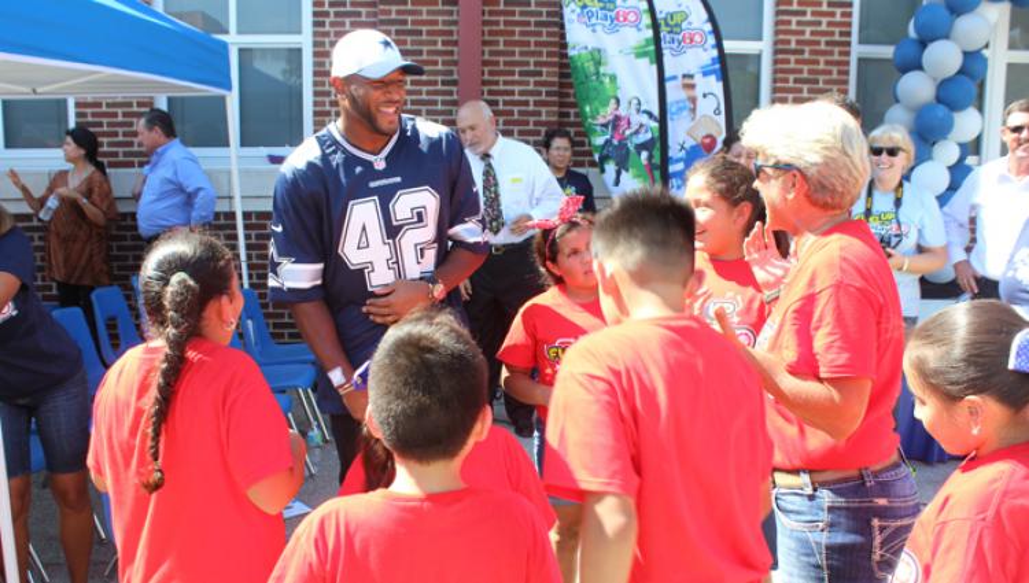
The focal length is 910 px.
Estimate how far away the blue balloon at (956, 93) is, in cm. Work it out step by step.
Edges: (936, 92), (977, 92)
Real span: about 31.1 cm
Span in the image = 977 - 936 = 41 px
Depth = focal length * real span / span in the image = 910 * 31.1 / 41 = 690.3 cm
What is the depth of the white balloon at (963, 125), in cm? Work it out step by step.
Edges: (965, 109), (965, 143)
Real span: about 26.0 cm
Span in the image = 143 - 109 = 34 px
Depth = focal length * real span / span in the image = 910 * 26.0 / 34 = 695.9 cm
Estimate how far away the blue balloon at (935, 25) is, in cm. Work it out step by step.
Edges: (912, 21), (953, 21)
Real span: about 30.5 cm
Span in the image = 953 - 912 = 41 px
Depth = focal length * real span / span in the image = 910 * 30.5 / 41 = 677.0 cm
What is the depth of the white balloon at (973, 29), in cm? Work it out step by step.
Edges: (950, 32), (992, 31)
Real span: about 31.5 cm
Span in the image = sqrt((992 - 950)^2 + (32 - 31)^2) = 42 px
Depth = focal length * real span / span in the image = 910 * 31.5 / 42 = 682.5 cm
